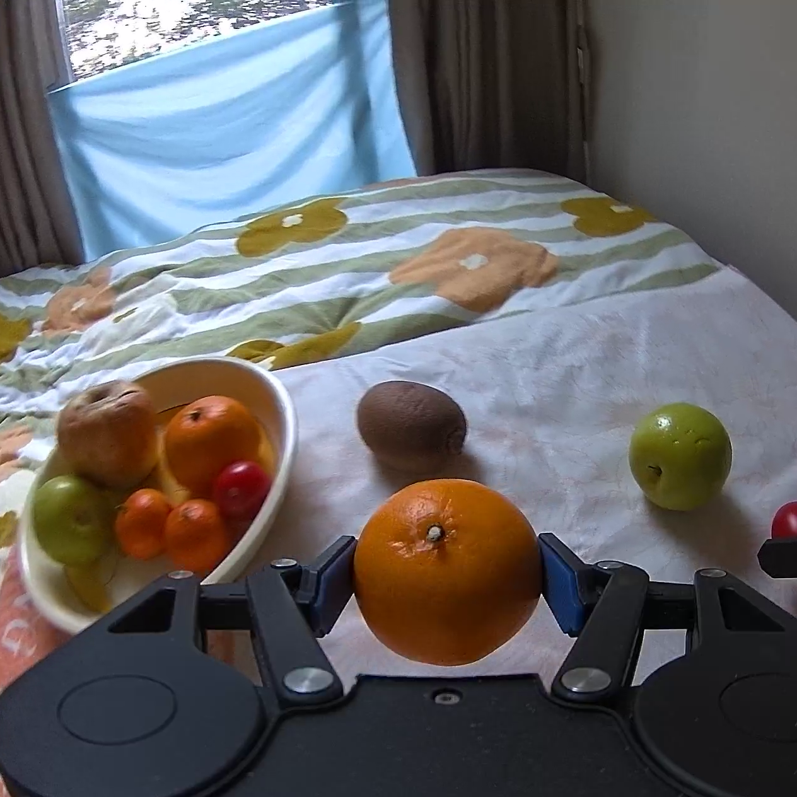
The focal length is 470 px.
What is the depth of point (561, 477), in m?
0.246
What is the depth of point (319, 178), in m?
1.296
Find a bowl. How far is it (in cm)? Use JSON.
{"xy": [189, 379], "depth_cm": 28.8}
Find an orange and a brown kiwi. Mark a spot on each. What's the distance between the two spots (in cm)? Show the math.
Orange: pixel (448, 558), depth ≈ 11.9 cm
Brown kiwi: pixel (413, 425), depth ≈ 24.0 cm
Gap across the image ≈ 4.2 cm
Depth gap = 24.0 - 11.9 = 12.1 cm
Straight-line distance = sqrt(gap across the image^2 + depth gap^2) = sqrt(4.2^2 + 12.1^2) = 12.8 cm
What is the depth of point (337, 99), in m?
1.140
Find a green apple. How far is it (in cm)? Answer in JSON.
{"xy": [679, 447], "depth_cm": 20.1}
